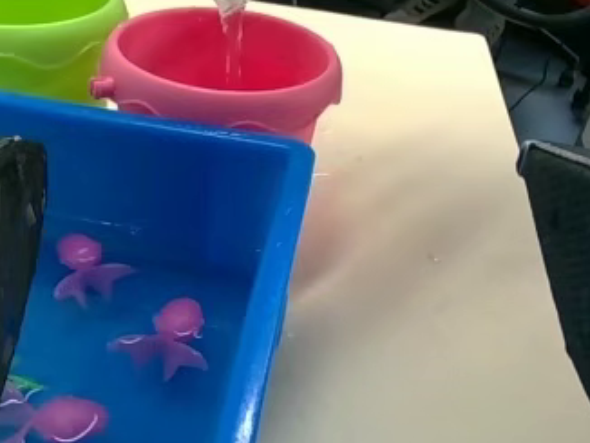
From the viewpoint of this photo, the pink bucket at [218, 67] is 377 mm away.
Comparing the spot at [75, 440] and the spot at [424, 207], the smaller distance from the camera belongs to the spot at [75, 440].
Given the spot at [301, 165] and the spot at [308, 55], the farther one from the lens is the spot at [308, 55].
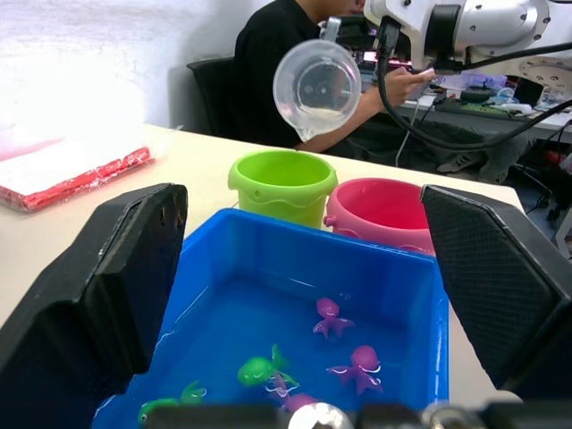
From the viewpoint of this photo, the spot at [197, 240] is 282 mm away.
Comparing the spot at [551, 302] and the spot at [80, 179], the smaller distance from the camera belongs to the spot at [551, 302].
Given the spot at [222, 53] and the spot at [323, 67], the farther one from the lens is the spot at [222, 53].
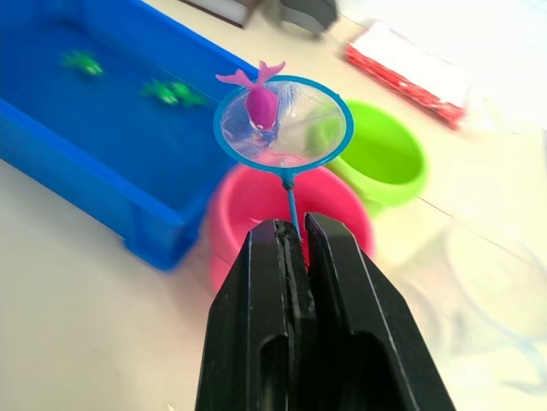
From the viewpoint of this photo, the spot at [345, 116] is 176 mm away.
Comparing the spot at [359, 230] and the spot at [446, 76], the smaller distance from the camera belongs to the spot at [359, 230].
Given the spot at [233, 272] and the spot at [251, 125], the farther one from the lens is the spot at [251, 125].
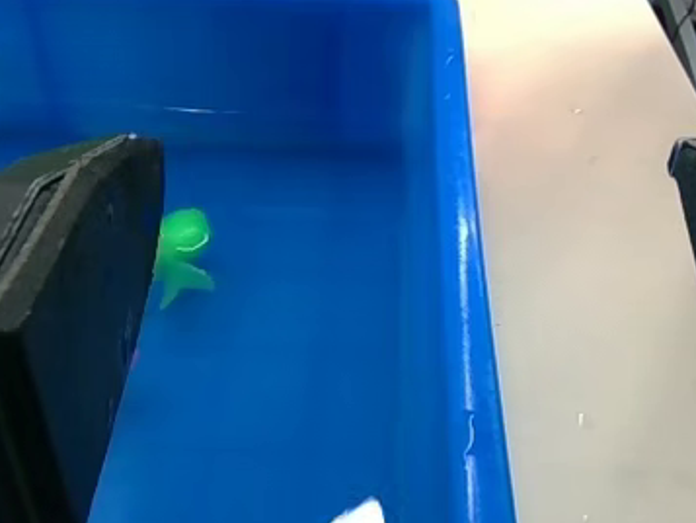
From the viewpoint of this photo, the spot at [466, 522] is 134 mm away.
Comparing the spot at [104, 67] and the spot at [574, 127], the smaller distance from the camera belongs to the spot at [104, 67].
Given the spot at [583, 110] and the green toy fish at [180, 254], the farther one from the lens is the spot at [583, 110].
